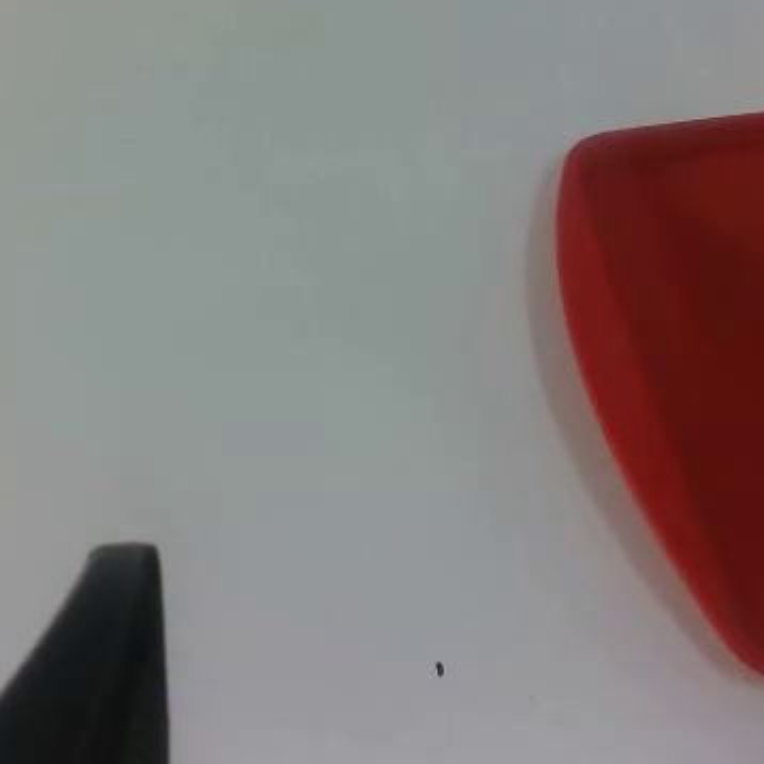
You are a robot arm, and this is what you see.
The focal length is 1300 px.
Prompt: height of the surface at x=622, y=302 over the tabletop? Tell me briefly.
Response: Its height is 0.022 meters.

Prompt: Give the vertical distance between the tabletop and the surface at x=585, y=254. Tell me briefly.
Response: It's 0.020 meters up.

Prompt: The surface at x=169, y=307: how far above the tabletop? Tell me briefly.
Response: It's 0.000 meters up.

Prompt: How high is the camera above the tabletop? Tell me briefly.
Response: It's 0.461 meters up.

